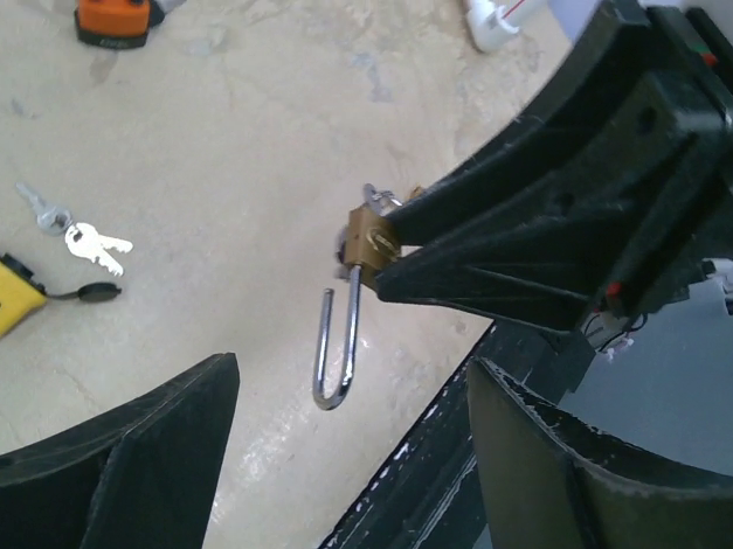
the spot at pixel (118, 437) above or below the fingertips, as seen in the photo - below
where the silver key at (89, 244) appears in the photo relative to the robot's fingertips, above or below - above
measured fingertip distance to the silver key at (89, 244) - 26.6 cm
